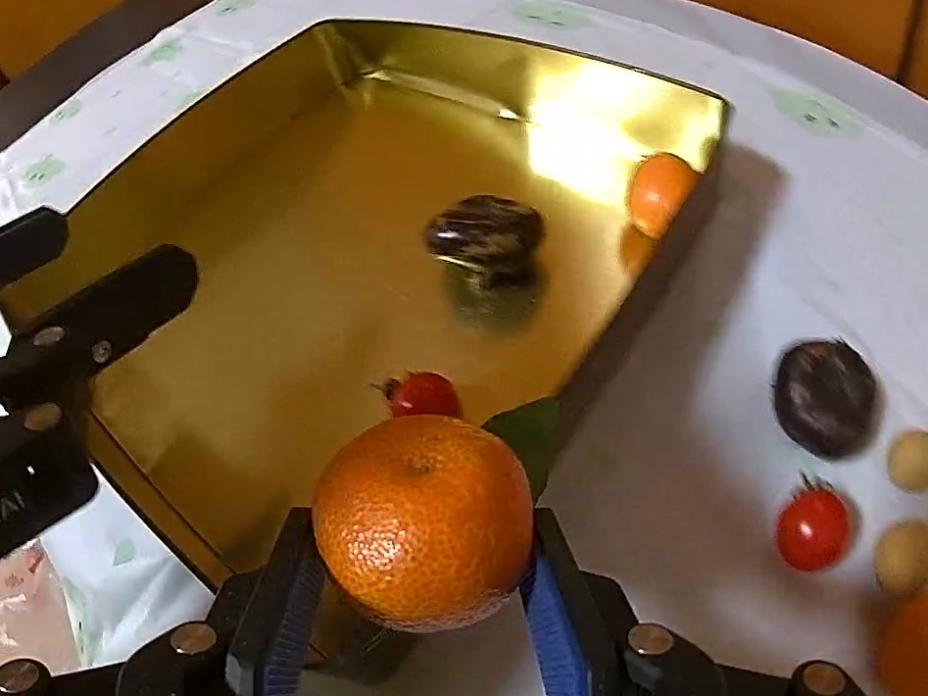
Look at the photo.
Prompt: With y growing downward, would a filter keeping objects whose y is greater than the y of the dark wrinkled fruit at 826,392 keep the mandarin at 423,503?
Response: yes

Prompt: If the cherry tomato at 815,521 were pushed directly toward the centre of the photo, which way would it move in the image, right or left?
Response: left

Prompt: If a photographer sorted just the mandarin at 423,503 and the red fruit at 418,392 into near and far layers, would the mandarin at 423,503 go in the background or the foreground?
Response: the foreground

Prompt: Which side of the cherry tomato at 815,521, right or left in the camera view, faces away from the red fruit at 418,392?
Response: right

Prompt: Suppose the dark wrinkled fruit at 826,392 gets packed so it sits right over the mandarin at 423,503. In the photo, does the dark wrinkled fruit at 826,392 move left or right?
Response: left

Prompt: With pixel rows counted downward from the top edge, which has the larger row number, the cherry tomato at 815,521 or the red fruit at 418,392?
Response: the cherry tomato

